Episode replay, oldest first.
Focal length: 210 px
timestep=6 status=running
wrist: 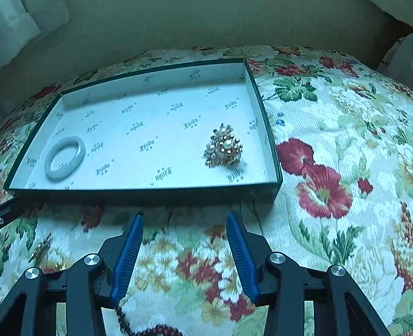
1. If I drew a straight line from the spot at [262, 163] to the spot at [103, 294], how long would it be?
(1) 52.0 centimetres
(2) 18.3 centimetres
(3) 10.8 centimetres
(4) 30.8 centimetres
2
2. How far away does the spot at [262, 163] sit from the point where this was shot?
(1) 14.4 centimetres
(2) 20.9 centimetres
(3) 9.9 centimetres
2
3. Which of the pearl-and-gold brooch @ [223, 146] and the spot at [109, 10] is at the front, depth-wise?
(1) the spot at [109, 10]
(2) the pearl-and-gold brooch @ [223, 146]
2
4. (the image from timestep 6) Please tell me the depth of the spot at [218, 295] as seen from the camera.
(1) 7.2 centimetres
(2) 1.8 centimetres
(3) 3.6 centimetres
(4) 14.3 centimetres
4
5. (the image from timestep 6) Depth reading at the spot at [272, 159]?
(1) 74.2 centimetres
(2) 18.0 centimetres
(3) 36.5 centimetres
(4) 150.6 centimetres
2
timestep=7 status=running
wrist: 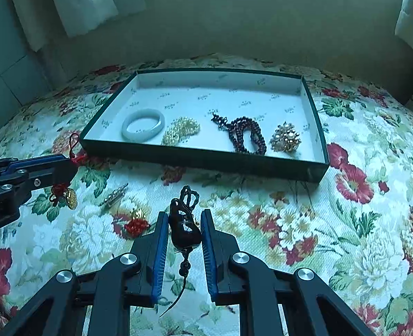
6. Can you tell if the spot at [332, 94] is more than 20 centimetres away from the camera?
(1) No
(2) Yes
2
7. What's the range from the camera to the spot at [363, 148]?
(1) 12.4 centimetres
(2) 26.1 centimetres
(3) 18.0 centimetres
2
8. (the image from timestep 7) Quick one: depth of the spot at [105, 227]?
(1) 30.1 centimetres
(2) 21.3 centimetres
2
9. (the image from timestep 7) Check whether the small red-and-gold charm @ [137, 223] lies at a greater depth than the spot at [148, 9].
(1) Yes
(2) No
2
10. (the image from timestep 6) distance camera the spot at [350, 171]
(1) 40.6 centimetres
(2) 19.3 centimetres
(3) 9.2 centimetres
2
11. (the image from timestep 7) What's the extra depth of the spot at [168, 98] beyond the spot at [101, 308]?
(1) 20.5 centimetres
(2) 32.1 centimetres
2
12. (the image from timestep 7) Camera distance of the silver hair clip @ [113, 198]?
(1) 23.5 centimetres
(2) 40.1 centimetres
1
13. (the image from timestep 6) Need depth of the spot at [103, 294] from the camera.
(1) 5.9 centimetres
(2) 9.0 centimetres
1
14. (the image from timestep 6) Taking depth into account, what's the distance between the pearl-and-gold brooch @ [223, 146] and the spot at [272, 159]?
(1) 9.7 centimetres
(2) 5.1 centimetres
2
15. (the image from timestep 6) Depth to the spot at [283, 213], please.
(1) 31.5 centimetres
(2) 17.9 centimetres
2
